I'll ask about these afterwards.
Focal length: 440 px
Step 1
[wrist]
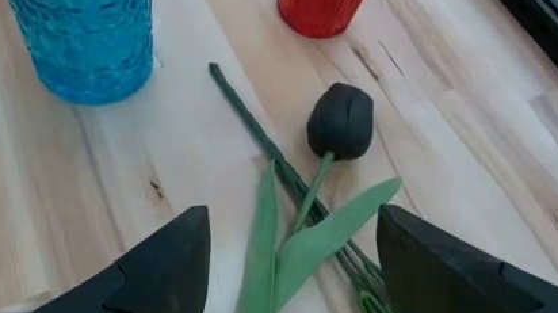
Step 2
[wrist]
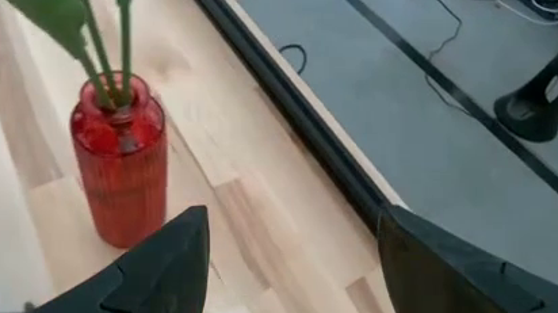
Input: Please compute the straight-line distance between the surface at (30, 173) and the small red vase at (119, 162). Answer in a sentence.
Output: distance from the surface at (30, 173) to the small red vase at (119, 162) is roughly 14.5 cm
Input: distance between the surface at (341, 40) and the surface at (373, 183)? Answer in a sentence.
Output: The direct distance between the surface at (341, 40) and the surface at (373, 183) works out to 177.3 cm.
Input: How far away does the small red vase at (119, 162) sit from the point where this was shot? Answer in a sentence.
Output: The depth at the small red vase at (119, 162) is 22.8 cm.
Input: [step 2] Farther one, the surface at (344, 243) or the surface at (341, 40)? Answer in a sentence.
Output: When the surface at (344, 243) and the surface at (341, 40) are compared by camera distance, the farther is the surface at (341, 40).
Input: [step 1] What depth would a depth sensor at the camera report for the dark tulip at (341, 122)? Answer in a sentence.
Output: Seen from the camera, the dark tulip at (341, 122) lies at a depth of 22.6 cm.
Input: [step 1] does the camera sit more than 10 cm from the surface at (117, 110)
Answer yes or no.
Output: yes
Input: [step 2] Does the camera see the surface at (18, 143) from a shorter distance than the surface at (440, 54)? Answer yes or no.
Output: yes
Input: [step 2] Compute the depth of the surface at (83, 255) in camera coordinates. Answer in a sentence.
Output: The surface at (83, 255) appears at a camera distance of 29.9 cm.
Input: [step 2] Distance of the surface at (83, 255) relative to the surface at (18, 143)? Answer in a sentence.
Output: Measured point to point, the surface at (18, 143) and the surface at (83, 255) are 11.6 cm apart.
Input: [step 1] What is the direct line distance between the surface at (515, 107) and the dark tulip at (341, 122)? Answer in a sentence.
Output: The Euclidean distance from the surface at (515, 107) to the dark tulip at (341, 122) measures 14.9 cm.
